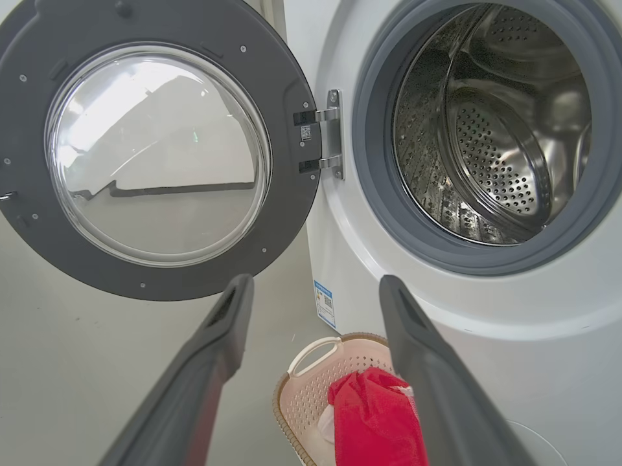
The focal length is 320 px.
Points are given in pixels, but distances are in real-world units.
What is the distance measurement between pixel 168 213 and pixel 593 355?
0.513 meters

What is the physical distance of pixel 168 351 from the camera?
0.692 meters

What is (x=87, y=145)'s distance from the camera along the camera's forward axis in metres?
0.372

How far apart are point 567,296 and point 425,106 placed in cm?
43.3

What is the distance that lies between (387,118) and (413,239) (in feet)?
0.598

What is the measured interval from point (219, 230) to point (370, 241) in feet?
0.800

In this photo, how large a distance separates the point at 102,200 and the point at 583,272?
54.2 centimetres

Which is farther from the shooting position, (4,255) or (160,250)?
(4,255)

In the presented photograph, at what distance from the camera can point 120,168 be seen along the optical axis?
392mm

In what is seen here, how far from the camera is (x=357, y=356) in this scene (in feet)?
1.801

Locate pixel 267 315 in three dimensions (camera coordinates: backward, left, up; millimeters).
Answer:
(-797, 115, -209)

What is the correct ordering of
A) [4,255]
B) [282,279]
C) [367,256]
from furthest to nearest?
[4,255] > [282,279] > [367,256]

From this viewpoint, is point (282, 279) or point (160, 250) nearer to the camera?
point (160, 250)

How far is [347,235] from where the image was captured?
0.548 metres

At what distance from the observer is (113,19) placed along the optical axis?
13.42 inches

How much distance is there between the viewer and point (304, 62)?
0.470 meters

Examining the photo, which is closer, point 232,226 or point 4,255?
point 232,226

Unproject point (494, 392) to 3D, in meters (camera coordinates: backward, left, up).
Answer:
(-0.409, -0.236, -0.206)

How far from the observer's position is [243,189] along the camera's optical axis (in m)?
0.464

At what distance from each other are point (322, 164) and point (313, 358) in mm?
371

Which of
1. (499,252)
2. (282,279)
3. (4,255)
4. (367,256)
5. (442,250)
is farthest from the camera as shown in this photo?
(4,255)

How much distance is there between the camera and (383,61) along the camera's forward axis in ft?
1.276

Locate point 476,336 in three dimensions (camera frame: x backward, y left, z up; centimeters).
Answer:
(-40.2, -20.7, -13.0)
